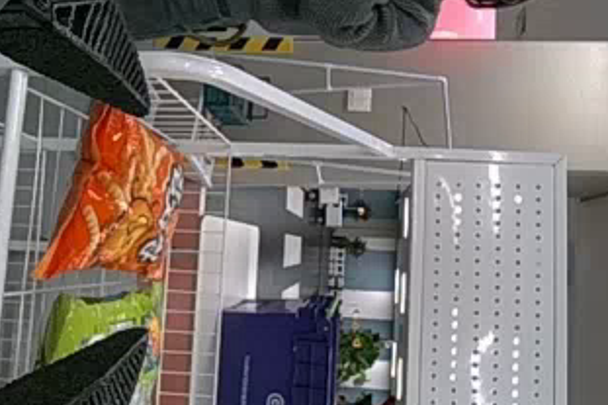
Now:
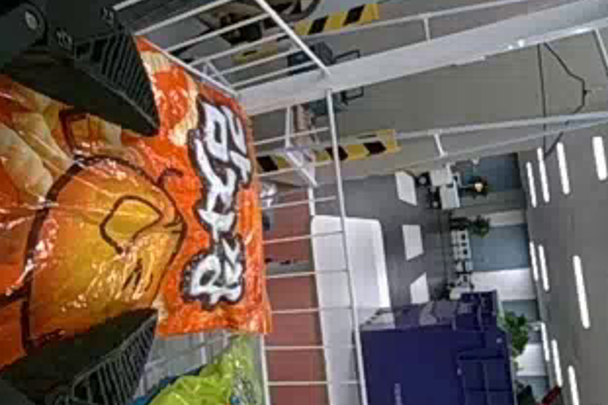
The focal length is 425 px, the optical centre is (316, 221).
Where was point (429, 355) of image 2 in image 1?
[275, 335]
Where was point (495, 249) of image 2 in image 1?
[366, 270]
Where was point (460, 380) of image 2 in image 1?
[294, 355]
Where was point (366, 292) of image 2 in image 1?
[236, 288]
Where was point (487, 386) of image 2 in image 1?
[312, 362]
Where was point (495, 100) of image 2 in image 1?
hidden
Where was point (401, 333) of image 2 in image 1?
[257, 316]
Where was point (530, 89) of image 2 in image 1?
[399, 144]
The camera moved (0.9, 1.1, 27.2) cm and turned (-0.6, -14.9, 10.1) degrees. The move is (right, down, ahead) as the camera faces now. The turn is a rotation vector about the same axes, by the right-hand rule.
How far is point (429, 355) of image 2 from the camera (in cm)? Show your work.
Match in image 1: (275, 335)
Lens distortion: small
Corrected for the turn = (275, 335) rotated by (0.6, 14.9, -10.1) degrees = (406, 328)
Parallax in y = 328 − 355 = -27 px
Pixels from centre = 328 − 221 = 107 px
Depth = (focal length × move down − pixels from centre × move ahead) ÷ parallax = (425 × 1.1 − 107 × 27.2) ÷ (-27) = (467.5 − 2910.4) ÷ (-27) = -2442.9 ÷ (-27) = 90.5 cm
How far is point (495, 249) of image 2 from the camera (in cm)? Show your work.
Match in image 1: (366, 270)
Lens distortion: small
Corrected for the turn = (366, 270) rotated by (0.6, 14.9, -10.1) degrees = (492, 248)
Parallax in x = 492 − 495 = -3 px, too small to triangulate
Depth by eye ≈ 991.0 cm
